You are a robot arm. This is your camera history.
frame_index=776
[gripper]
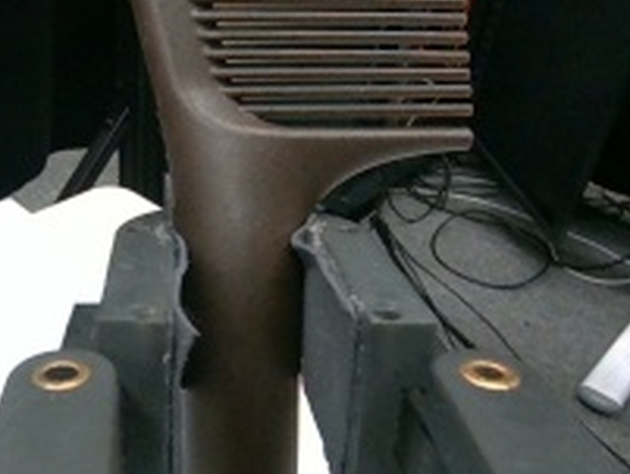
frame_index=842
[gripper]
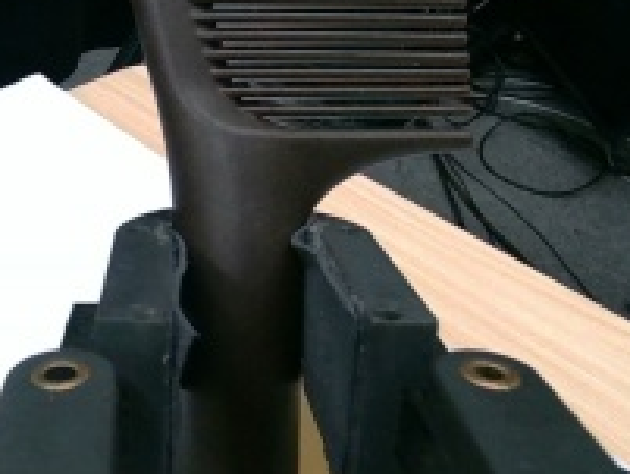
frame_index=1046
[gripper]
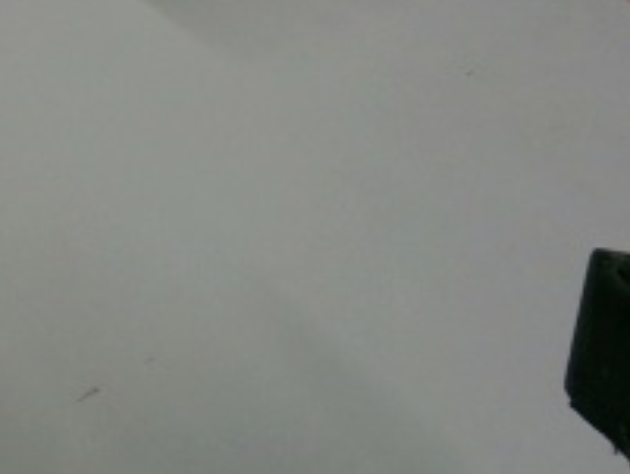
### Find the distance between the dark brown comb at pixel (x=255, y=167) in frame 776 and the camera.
0.093 meters

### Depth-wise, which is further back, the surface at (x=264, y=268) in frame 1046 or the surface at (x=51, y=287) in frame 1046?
the surface at (x=264, y=268) in frame 1046

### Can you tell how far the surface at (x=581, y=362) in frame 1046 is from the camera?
0.096 meters

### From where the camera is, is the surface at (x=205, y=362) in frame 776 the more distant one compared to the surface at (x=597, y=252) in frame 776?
no

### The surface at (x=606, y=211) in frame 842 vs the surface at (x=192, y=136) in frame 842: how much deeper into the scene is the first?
1.485 meters

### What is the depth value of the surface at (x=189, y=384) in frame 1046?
0.181 meters

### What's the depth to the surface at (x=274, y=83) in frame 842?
0.097 meters

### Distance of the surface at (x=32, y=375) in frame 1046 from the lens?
0.168 meters

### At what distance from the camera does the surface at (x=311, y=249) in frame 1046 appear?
0.225 meters

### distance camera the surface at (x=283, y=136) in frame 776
0.095 meters

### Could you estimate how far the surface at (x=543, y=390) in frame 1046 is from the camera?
0.218 meters

